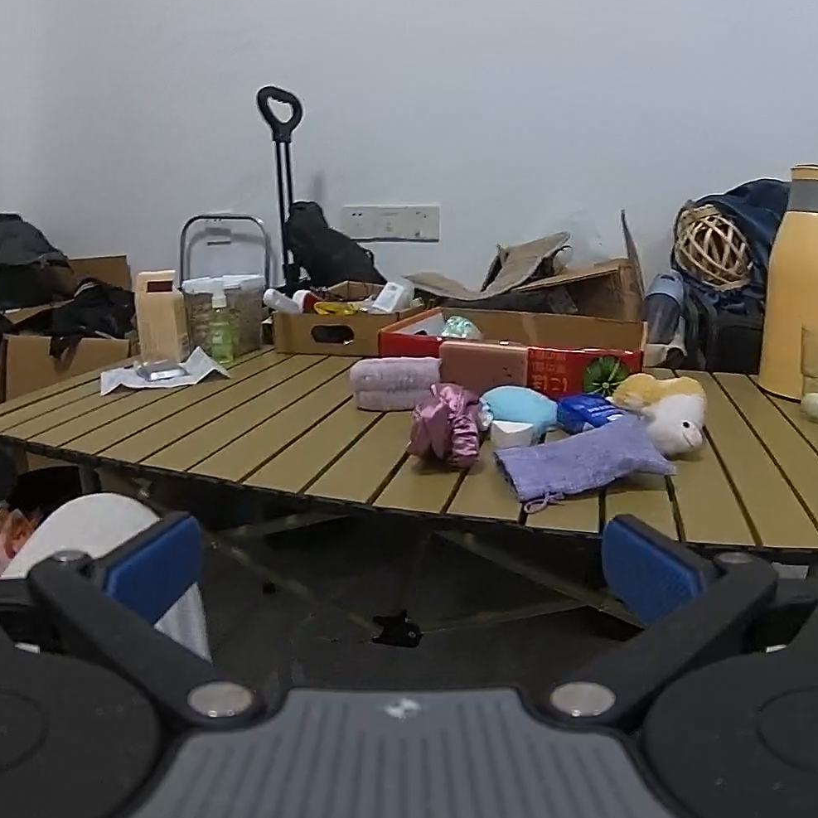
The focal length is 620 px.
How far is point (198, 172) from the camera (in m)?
1.59
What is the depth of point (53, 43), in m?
1.62
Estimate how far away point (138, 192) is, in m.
1.66
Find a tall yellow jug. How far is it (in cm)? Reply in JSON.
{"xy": [815, 274], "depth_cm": 63.3}
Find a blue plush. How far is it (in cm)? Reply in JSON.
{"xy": [506, 402], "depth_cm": 61.7}
